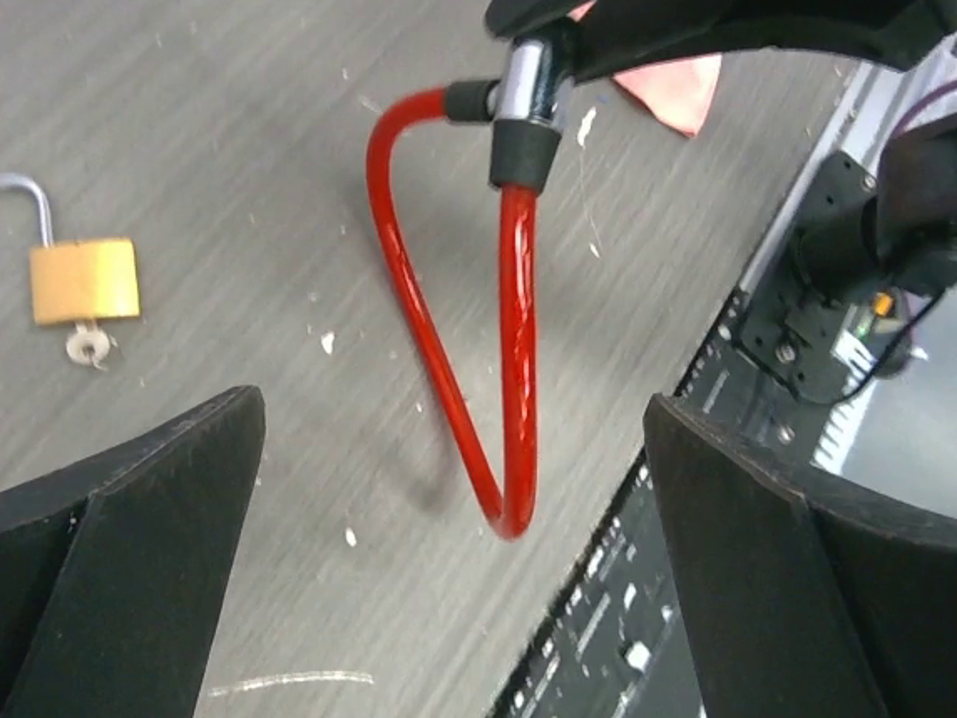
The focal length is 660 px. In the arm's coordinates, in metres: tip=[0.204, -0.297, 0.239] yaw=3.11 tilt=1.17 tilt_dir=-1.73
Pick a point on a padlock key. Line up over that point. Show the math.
Padlock key: pixel (87, 347)
Spot straight below the gripper: (333, 466)
Error right in the image: about -0.127 m
Error up in the image: about 0.054 m
Image right, in the arm's axes = (cos(yaw), sin(yaw)) = (cos(3.11), sin(3.11)) = (-1.000, 0.032)
Image up, in the arm's axes = (-sin(yaw), cos(yaw)) = (-0.032, -1.000)
Move = error right * image right + error up * image up = -0.127 * (-1.000, 0.032) + 0.054 * (-0.032, -1.000) = (0.125, -0.058) m
New position = tip + move = (0.204, -0.297) + (0.125, -0.058) = (0.329, -0.355) m
Length of the move = sqrt(0.125^2 + (-0.058)^2) = 0.138 m
Lined up already (within 0.02 m)? 0.138 >= 0.02, so no
